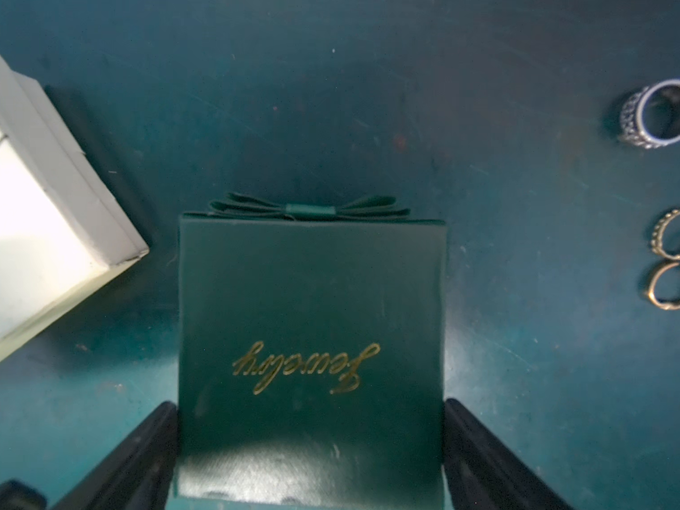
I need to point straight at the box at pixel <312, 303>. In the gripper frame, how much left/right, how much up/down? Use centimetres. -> To line the gripper up with the box at pixel <312, 303> in its own frame, it should move 0.3 cm right and 3.8 cm up.
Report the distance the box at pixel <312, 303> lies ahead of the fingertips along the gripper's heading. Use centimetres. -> The remaining forward travel before the fingers are even with the box at pixel <312, 303> is 0.9 cm.
